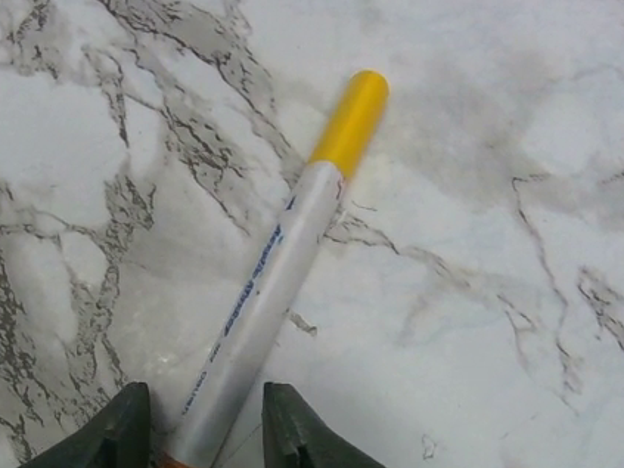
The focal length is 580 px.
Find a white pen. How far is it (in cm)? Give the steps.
Pixel: (239, 352)
Edges: (254, 270), (297, 292)
Apparent span = √((297 − 254)² + (292 − 270)²) = 48 px
Real span ≈ 1.3 cm
Depth = focal length × real span / apparent span = 580 × 1.3 / 48 = 15.7 cm
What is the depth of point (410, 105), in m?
0.17
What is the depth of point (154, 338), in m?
0.16
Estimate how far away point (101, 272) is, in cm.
16.0
